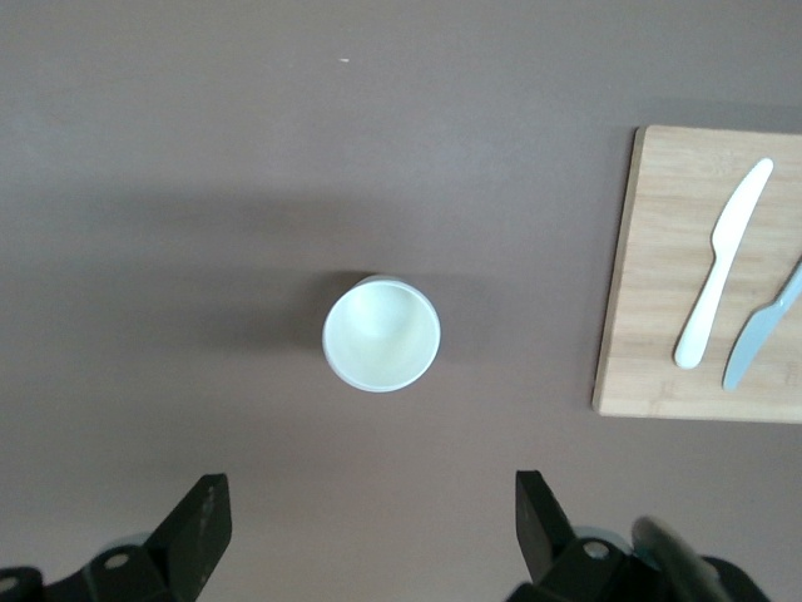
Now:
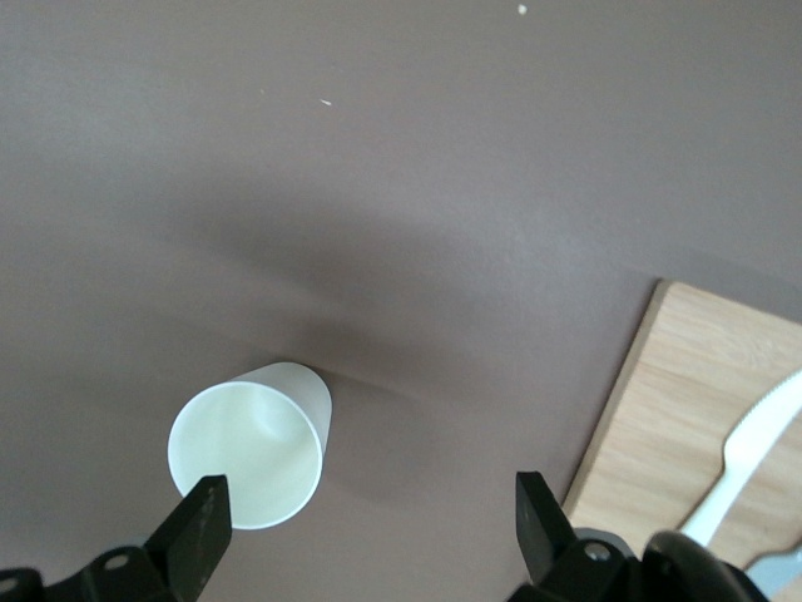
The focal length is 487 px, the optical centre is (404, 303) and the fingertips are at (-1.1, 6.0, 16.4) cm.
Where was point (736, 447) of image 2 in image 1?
[719, 237]
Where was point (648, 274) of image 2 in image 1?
[626, 125]
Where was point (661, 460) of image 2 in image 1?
[668, 264]
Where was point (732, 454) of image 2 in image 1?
[718, 244]
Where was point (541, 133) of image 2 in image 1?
[519, 38]
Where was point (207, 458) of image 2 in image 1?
[347, 356]
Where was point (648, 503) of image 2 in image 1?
[666, 299]
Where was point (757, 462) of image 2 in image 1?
[737, 244]
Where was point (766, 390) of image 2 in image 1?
[733, 188]
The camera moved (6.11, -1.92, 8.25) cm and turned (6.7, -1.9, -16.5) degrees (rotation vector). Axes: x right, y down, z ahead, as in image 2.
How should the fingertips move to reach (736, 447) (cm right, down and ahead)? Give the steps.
Same point in image 1: (719, 237)
Lens distortion: small
Without the rotation = (719, 237) rotated by (-6.7, 1.9, 16.5) degrees = (741, 389)
Parallax in y = 389 - 447 = -58 px
Pixels from centre = 389 - 303 = 86 px
Depth = (focal length · move down - pixels from centre · move ahead) / parallax = (487 · (-1.92) - 86 · 8.25) / (-58) = (-935.04 - 709.5) / (-58) = -1644.54 / (-58) = 28.4 cm
Right of the camera ≈ 19.7 cm
Down from the camera ≈ 8.5 cm
Offset = (right, down, depth) - fingertips = (19.7, 8.5, 28.4) - (-1.1, 6.0, 16.4) = (20.8, 2.5, 12.0) cm
Between the fingers? no
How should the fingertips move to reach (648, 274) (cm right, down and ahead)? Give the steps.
Same point in image 1: (626, 125)
Lens distortion: small, but the shift is too small to rely on once the turn is undone
Depth by eye ≈ 29.2 cm
Right of the camera ≈ 14.8 cm
Down from the camera ≈ -1.8 cm
Offset = (right, down, depth) - fingertips = (14.8, -1.8, 29.2) - (-1.1, 6.0, 16.4) = (15.9, -7.8, 12.8) cm
Between the fingers? no
